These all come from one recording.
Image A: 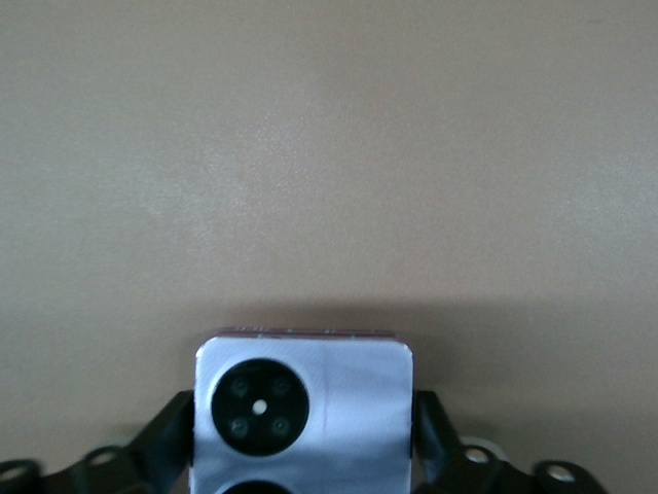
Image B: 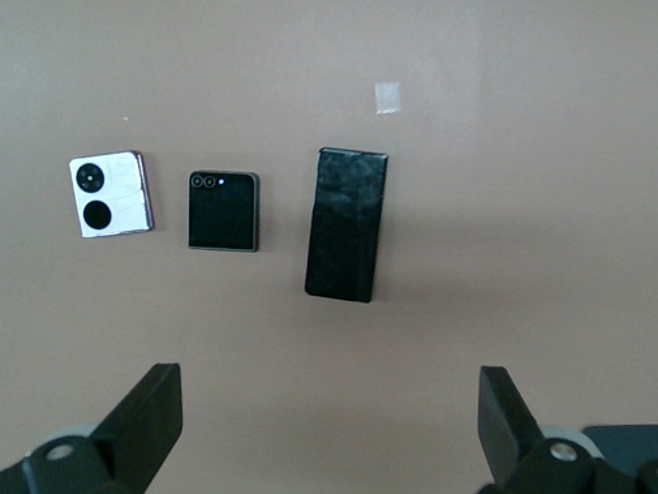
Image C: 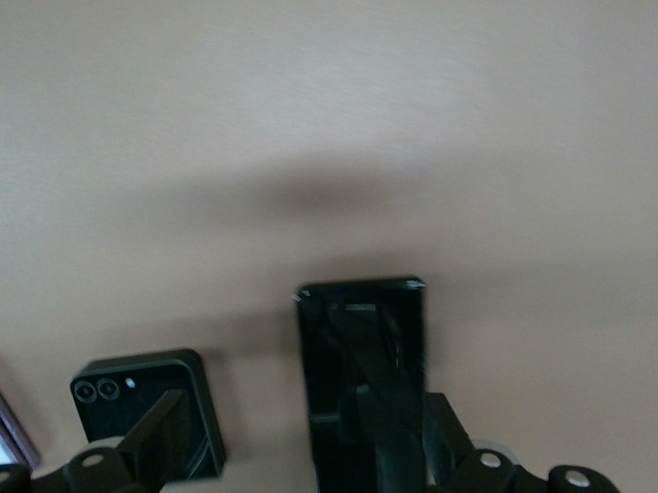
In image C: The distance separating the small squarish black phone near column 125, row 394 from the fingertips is 13 centimeters.
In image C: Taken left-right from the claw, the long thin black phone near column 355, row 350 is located 2 centimeters to the right.
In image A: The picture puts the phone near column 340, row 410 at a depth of 13 centimeters.
